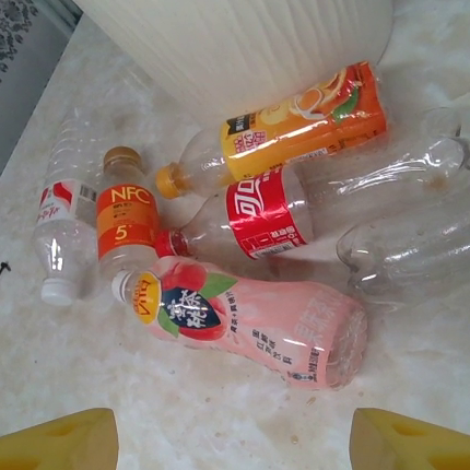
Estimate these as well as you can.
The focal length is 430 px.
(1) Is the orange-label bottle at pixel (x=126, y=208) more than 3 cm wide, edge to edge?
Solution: yes
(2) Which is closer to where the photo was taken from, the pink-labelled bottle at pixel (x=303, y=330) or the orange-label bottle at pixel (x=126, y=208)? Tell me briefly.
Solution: That's the pink-labelled bottle.
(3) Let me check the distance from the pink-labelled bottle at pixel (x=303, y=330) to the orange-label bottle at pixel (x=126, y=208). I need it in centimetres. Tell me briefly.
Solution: Close to 21.2 cm.
